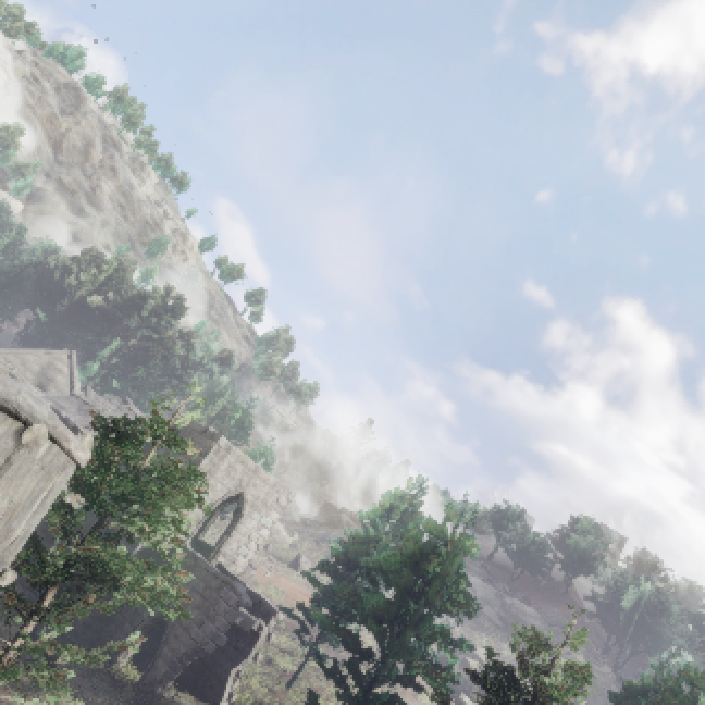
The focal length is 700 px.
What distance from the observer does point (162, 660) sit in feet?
93.9

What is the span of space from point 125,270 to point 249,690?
45912 millimetres

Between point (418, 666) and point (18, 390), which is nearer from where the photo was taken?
point (18, 390)

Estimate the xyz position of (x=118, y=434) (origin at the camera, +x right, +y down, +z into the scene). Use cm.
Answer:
(-606, 204, 1937)

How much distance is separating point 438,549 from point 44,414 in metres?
18.7

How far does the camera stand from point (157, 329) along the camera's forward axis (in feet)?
222

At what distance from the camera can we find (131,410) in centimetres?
4422

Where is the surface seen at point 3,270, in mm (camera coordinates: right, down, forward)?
(-32355, -8070, 68287)

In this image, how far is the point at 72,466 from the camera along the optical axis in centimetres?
1589

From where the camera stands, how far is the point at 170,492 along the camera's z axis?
20.7m

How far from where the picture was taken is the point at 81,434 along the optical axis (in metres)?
16.1

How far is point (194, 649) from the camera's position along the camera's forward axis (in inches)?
1102

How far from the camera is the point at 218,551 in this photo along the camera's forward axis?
34370 mm

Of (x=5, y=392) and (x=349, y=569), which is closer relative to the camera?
(x=5, y=392)

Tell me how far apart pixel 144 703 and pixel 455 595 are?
12046mm

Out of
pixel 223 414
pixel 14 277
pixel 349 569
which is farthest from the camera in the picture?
pixel 223 414

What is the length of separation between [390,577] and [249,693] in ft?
36.6

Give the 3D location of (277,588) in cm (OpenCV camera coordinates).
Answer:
(-536, 1767, 5590)

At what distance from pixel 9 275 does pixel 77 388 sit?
22.5m

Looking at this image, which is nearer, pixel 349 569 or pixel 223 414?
pixel 349 569

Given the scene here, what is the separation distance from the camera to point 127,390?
72.1 meters

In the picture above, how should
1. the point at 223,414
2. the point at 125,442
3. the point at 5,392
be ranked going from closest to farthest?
the point at 5,392
the point at 125,442
the point at 223,414

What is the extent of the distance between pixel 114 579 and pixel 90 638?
1415 centimetres
